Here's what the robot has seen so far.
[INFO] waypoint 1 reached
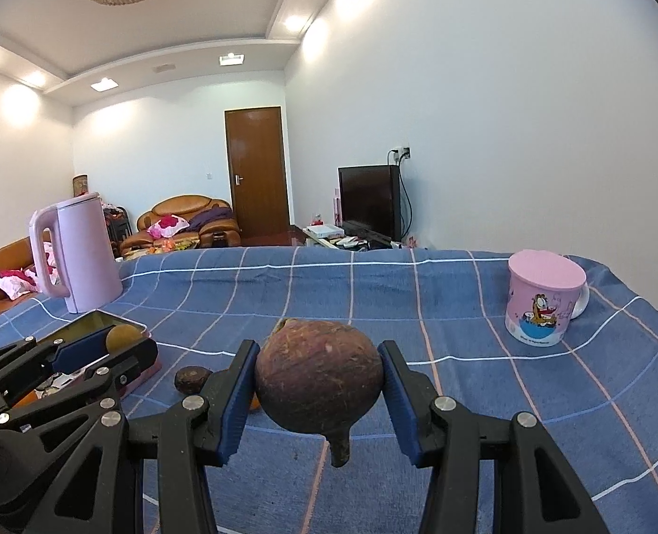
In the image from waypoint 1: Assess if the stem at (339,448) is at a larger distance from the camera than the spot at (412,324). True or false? false
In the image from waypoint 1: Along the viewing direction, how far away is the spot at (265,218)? 173.4 in
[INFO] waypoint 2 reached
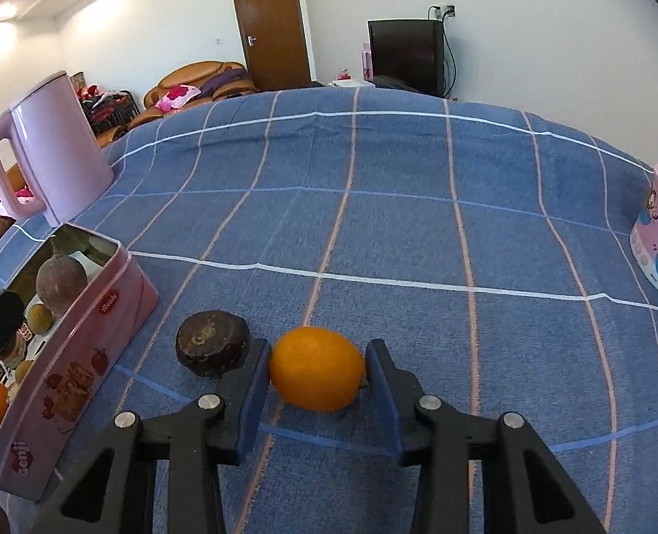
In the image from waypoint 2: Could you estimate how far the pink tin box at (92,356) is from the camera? 4.7 in
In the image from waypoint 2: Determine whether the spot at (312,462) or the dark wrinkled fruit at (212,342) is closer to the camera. the spot at (312,462)
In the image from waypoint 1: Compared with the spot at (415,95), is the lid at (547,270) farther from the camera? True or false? false
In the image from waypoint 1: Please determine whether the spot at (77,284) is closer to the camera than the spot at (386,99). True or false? true
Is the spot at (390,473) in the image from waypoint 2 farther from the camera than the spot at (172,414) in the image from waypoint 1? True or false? true
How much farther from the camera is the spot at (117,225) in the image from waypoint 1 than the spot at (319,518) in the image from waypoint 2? 122.0 in
